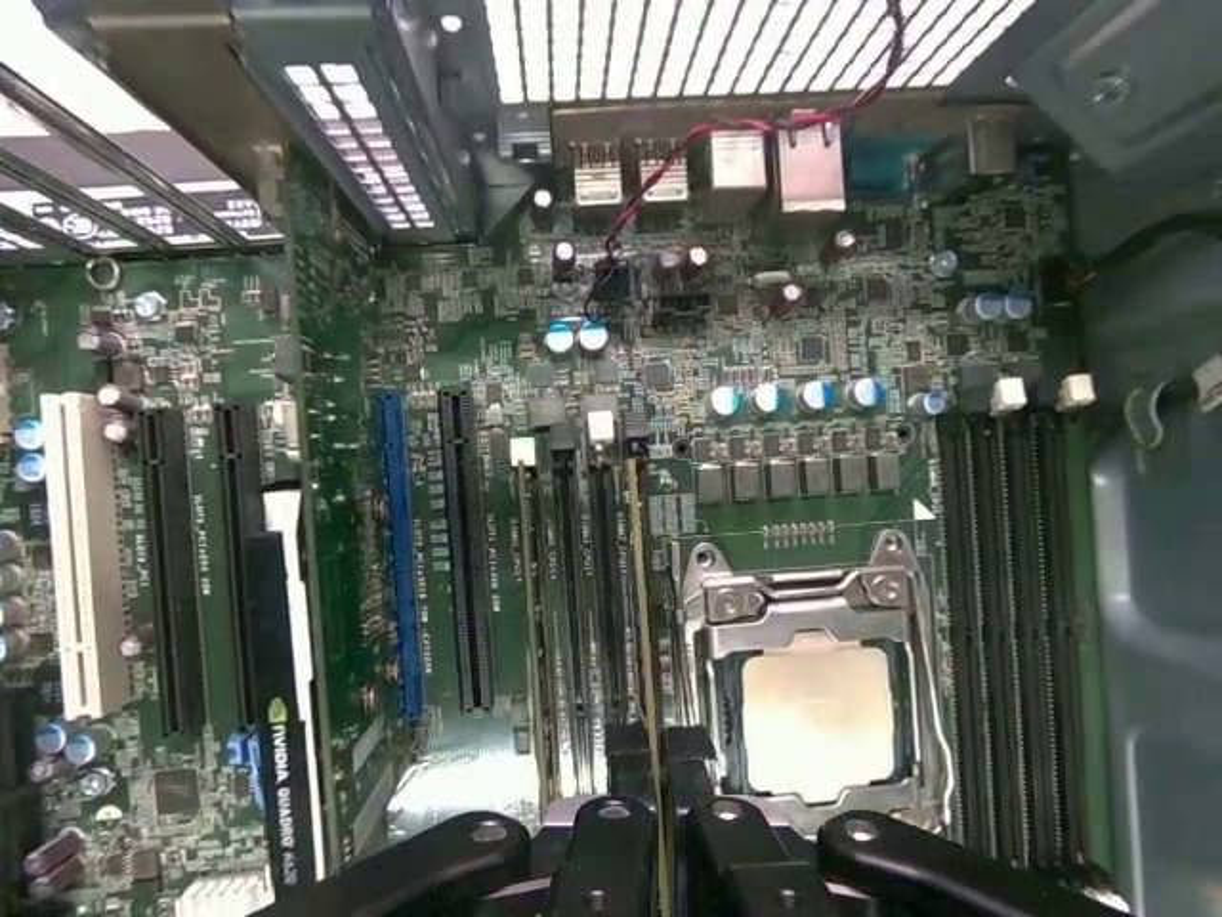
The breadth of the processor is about 4.4 centimeters.
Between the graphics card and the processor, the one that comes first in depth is the graphics card.
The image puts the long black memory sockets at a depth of 21.8 centimeters.
